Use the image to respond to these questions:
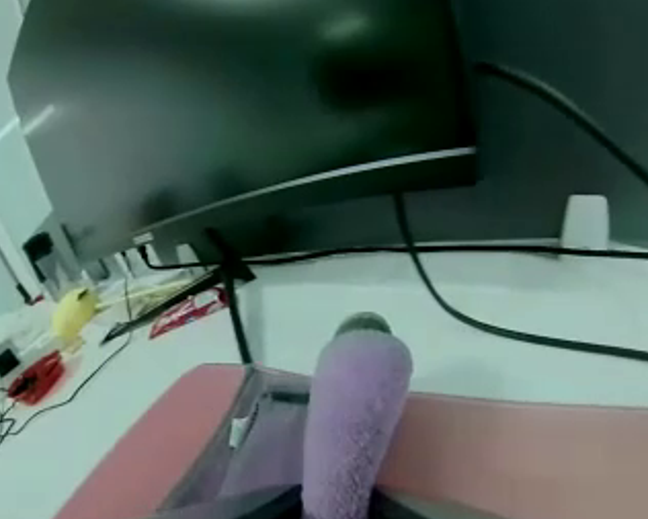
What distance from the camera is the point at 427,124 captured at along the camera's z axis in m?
0.142

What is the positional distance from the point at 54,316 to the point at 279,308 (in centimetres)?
44.1

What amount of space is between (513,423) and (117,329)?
19.63 inches

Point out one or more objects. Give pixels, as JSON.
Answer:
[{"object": "purple eggplant", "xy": [341, 458]}]

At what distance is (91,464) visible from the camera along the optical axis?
0.617 ft

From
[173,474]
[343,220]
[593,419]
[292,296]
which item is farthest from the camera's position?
[343,220]

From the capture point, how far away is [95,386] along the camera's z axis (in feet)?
0.993

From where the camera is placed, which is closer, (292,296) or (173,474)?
(173,474)

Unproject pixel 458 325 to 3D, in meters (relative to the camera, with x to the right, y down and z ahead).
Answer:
(0.100, 0.046, 0.216)

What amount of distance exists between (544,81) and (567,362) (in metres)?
0.220

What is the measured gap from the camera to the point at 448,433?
135mm

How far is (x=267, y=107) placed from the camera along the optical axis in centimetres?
18.2

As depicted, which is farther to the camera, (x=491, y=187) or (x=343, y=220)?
(x=343, y=220)

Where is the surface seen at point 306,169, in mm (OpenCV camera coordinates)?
(-10, -53, 185)

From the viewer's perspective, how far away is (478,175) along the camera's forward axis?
0.140 metres

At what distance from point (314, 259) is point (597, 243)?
1.063 ft

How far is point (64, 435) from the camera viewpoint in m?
0.235

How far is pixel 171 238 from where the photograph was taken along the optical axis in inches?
11.52
